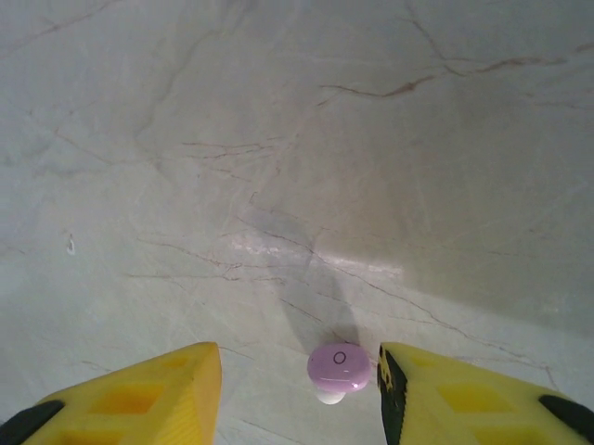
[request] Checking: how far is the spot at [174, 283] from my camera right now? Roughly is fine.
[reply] 15 centimeters
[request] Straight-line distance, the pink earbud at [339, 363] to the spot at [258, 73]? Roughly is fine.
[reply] 10 centimeters
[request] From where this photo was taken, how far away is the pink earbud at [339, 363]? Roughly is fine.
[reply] 12 centimeters
